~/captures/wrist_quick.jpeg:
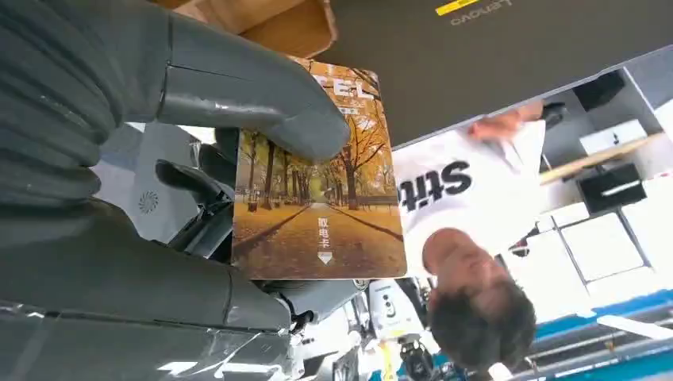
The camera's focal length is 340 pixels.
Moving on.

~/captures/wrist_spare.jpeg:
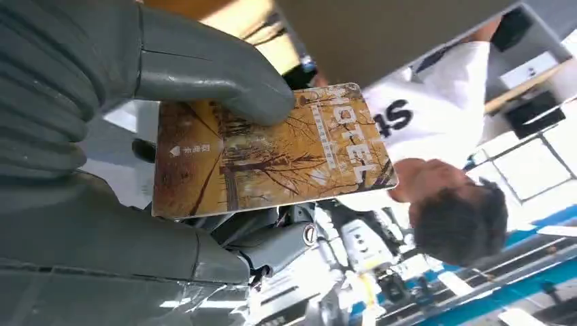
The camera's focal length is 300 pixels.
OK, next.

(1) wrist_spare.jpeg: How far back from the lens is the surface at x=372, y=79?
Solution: ~1.1 ft.
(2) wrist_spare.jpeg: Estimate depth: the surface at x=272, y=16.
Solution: ~1.7 ft.
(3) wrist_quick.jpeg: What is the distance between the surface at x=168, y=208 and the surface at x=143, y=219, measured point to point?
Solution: ~0.4 ft.
